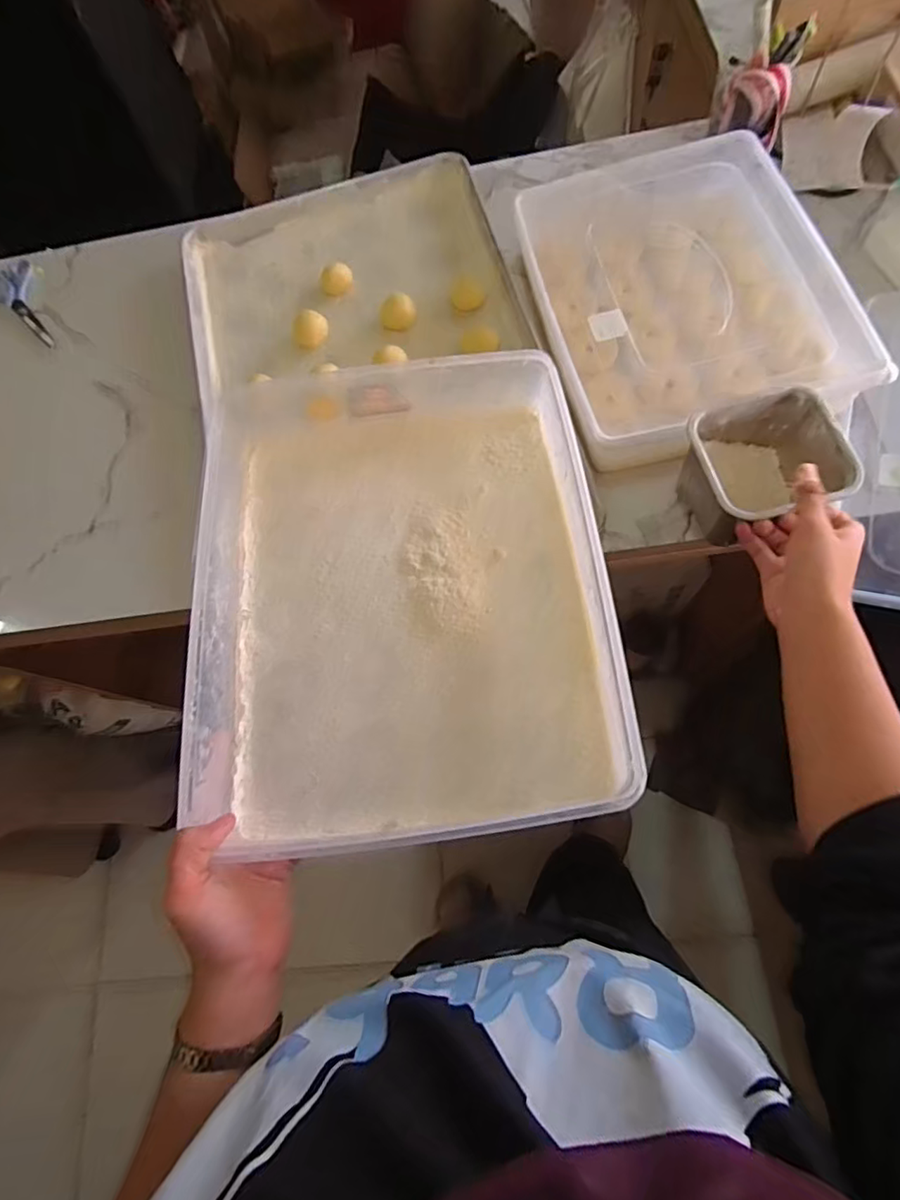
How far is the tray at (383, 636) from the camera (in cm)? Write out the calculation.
Endpoints: (412, 363), (412, 845)
Real span ≈ 36.1 cm
Apparent span = 845 - 363 = 482 px
Focal length ≈ 560 px
Depth = focal length * real span / apparent span = 560 * 36.1 / 482 = 41.9 cm
